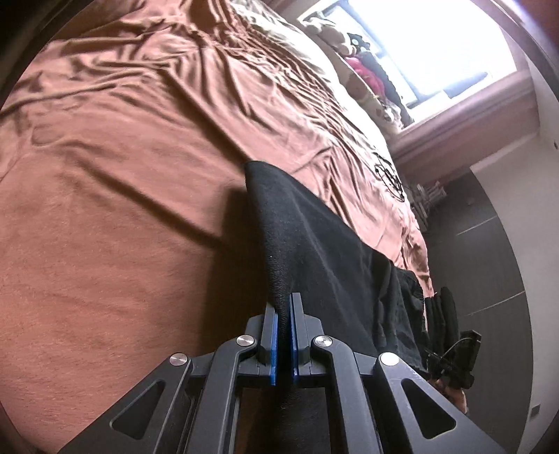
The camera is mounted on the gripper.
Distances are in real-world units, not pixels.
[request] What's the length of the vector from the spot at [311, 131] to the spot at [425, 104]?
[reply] ~244.8 centimeters
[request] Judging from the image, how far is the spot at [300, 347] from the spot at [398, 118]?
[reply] ~195.4 centimeters
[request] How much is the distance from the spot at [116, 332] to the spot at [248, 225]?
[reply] ~16.4 centimeters
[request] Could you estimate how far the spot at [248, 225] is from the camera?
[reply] ~22.7 centimeters
